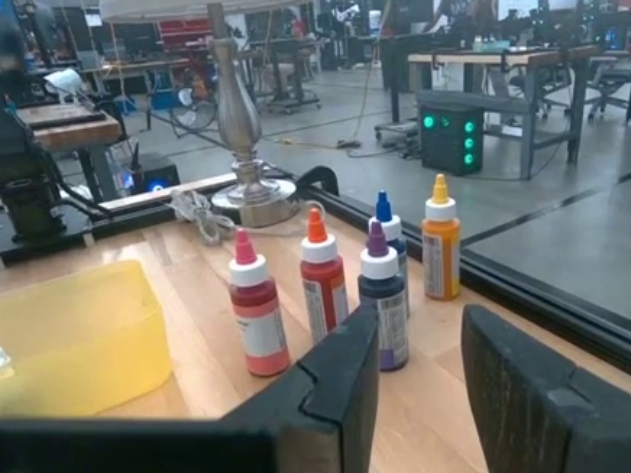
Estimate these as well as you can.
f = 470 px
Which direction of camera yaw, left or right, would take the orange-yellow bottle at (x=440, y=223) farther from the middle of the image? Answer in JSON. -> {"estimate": "left"}
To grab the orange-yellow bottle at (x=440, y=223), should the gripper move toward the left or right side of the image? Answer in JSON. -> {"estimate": "right"}
